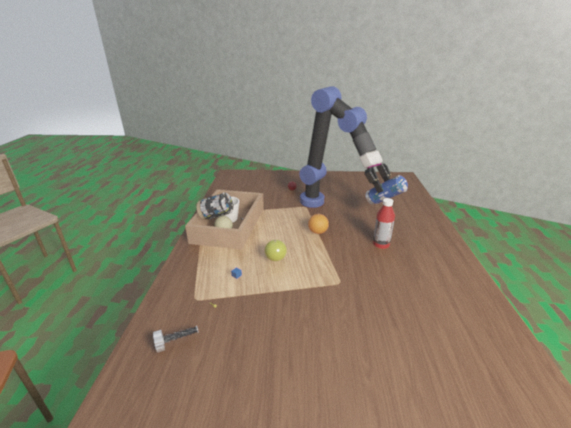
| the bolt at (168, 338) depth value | 0.81 metres |
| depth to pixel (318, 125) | 1.27 metres |
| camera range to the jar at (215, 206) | 1.19 metres |
